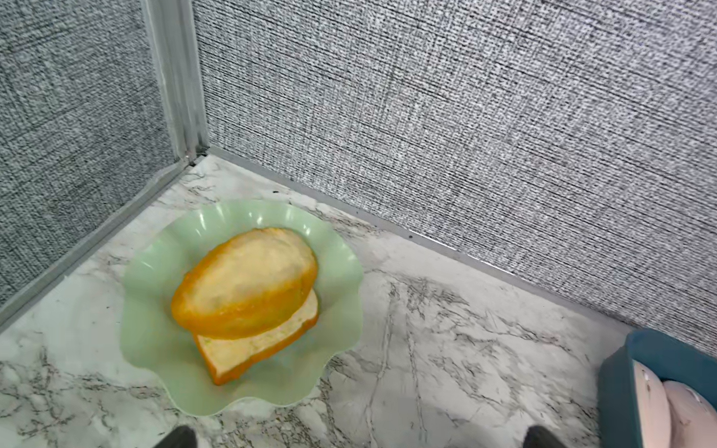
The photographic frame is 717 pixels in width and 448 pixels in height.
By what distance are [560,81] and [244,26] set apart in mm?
379

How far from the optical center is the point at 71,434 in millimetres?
266

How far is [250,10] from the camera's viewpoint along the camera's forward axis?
1.435 feet

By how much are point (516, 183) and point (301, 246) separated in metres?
0.289

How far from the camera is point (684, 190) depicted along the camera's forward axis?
39.7 cm

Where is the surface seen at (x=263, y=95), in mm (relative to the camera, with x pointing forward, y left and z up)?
(502, 137, 171)

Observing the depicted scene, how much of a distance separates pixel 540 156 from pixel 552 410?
10.80 inches

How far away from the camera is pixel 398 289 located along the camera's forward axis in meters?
0.433

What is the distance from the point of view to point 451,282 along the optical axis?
1.504 feet

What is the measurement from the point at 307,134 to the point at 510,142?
10.84 inches

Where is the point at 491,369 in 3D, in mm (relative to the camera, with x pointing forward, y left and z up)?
(388, -153, -158)

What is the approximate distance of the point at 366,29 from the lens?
1.339ft

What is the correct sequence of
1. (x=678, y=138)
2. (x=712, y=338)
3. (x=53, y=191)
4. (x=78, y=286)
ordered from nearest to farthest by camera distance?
(x=78, y=286), (x=678, y=138), (x=53, y=191), (x=712, y=338)

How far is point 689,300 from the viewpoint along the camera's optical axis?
1.519 ft

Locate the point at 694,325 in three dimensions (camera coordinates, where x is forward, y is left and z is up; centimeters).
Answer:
(47.7, -46.6, -13.3)

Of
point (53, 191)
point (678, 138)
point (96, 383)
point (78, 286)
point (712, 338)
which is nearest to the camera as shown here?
point (96, 383)

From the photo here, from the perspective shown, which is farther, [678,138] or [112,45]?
[112,45]

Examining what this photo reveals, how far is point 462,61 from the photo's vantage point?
39.6cm

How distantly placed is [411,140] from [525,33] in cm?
16.3

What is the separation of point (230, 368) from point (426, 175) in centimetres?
33.8

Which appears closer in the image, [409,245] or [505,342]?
[505,342]

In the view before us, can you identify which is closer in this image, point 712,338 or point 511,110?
point 511,110

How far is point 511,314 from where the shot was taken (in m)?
0.447
